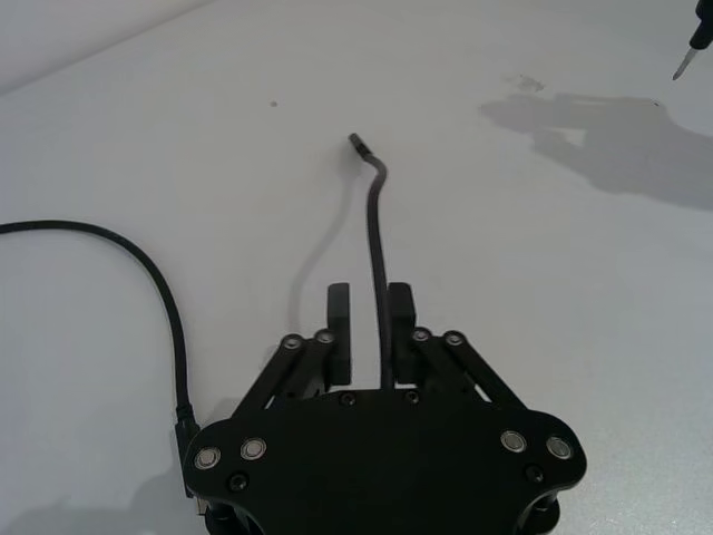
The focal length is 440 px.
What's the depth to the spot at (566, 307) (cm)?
21cm

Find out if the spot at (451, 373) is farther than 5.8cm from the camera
yes

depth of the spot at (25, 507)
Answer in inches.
7in

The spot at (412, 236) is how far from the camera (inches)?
10in

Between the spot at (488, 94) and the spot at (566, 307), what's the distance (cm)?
18cm

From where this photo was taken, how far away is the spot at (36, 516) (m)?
0.17m

